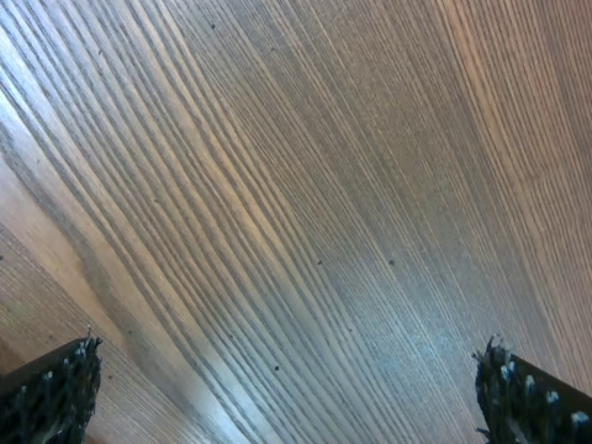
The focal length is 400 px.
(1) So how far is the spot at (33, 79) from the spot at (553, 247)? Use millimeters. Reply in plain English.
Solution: Just about 327 mm.
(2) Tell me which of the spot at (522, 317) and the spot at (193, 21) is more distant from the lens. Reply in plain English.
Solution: The spot at (522, 317), I'd say.
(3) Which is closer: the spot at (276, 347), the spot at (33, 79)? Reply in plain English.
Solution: That would be the spot at (33, 79).
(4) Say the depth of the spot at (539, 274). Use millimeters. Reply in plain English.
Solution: Maybe 273 mm.
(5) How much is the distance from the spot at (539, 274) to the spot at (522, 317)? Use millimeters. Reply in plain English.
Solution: 36 mm or so.
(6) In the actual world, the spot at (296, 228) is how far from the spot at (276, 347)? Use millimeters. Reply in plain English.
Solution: I get 91 mm.
